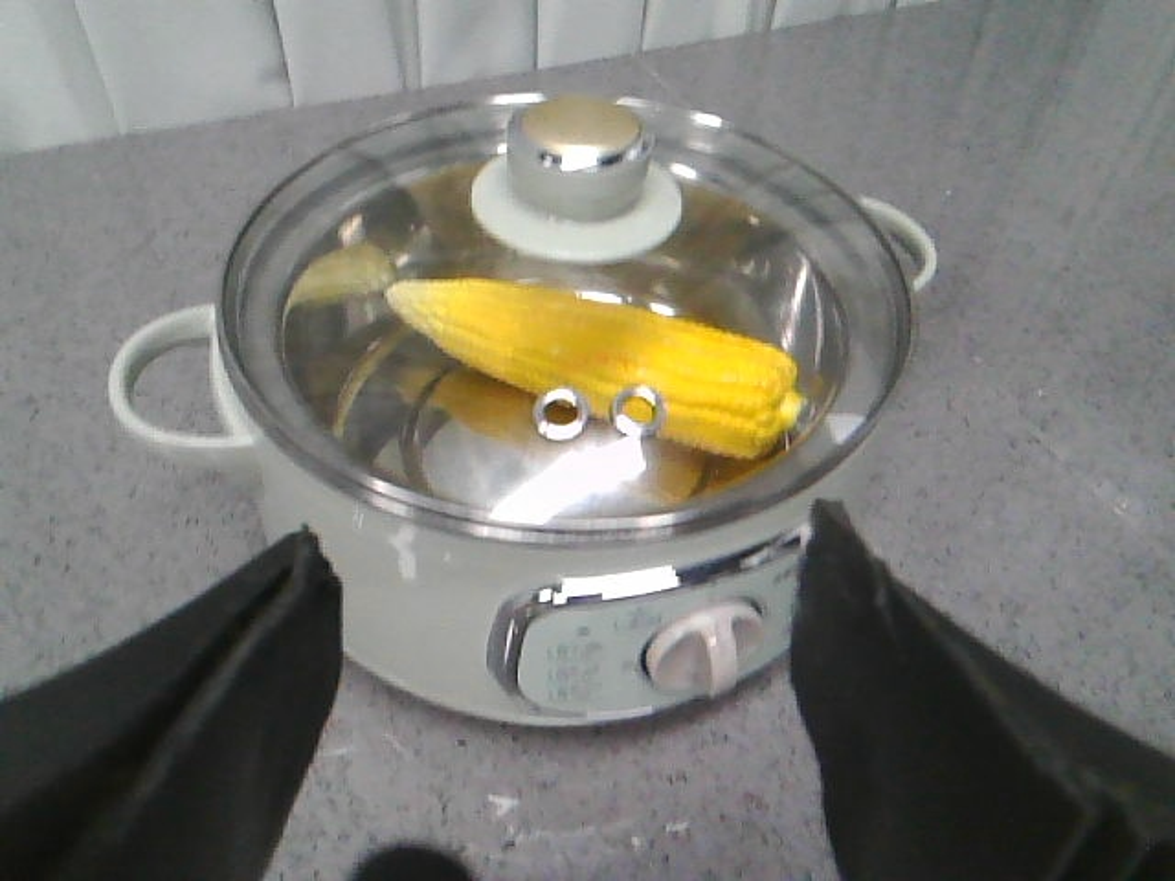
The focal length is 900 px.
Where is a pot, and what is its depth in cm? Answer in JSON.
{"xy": [553, 560], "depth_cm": 24.5}
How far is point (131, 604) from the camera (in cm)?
37.1
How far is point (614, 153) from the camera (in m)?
0.27
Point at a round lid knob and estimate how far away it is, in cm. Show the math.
Pixel: (577, 147)
Opposite edges: (507, 157), (649, 157)
Size in pixels = 649 − 507 = 142 px
True size ≈ 4.4 cm
Distance = focal length × true size ÷ size in pixels = 900 × 4.4 ÷ 142 = 27.9 cm
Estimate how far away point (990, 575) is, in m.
0.40
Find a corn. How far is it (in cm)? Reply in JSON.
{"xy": [724, 384], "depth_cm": 34.6}
